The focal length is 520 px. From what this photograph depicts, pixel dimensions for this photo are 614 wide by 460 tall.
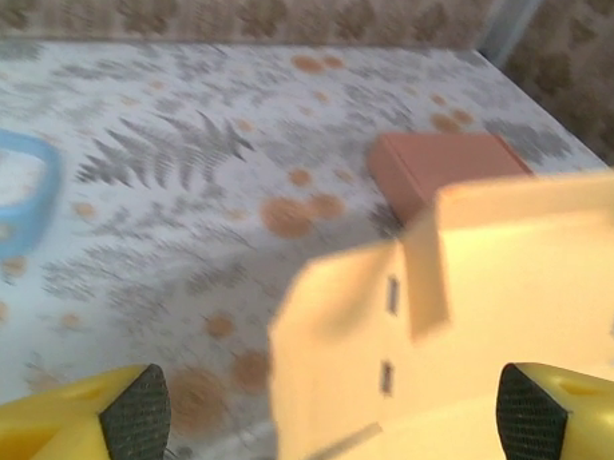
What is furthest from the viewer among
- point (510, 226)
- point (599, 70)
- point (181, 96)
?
point (599, 70)

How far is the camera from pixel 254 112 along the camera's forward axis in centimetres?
52.5

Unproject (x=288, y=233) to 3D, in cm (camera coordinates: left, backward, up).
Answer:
(1.5, -42.4, -0.2)

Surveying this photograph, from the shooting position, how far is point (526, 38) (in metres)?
0.811

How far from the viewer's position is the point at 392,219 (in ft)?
1.542

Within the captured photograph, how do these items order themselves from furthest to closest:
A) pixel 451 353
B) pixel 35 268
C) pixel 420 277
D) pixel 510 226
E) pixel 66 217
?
pixel 66 217 > pixel 35 268 > pixel 451 353 > pixel 510 226 > pixel 420 277

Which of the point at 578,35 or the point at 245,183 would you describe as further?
the point at 578,35

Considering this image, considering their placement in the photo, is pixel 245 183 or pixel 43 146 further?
pixel 245 183

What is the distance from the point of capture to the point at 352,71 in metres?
0.643

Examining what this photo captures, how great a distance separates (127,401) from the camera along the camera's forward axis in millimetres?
79

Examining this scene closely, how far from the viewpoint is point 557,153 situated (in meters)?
0.648

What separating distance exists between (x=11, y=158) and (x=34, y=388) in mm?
156

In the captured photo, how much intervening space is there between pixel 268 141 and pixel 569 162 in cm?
39.5

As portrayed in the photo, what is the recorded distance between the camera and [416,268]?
204mm

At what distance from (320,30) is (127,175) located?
389 millimetres

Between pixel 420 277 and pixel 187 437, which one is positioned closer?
pixel 420 277

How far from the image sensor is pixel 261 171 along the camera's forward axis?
46.6 centimetres

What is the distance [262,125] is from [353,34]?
29.3 centimetres

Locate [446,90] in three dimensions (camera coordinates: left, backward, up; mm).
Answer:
(-186, -681, 187)

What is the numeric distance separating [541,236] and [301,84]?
40.0cm

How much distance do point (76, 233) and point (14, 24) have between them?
0.953 ft

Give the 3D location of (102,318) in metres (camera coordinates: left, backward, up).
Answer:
(0.127, -0.330, -0.055)

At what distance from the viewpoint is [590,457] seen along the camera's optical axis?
0.210 ft
